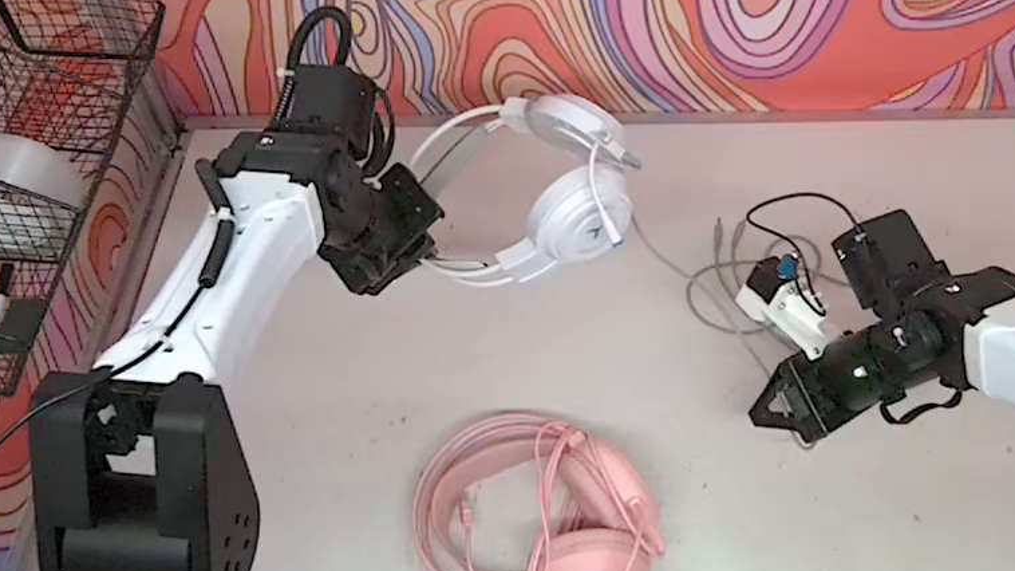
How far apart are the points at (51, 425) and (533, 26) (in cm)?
80.3
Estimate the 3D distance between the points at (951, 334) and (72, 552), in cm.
53.1
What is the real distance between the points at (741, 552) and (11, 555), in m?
0.685
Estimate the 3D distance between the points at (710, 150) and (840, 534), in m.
0.530
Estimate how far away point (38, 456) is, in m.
0.480
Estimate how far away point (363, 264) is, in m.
0.818
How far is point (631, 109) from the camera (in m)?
1.283
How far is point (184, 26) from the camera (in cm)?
116.8
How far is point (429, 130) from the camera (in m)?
0.932
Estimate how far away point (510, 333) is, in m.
0.907
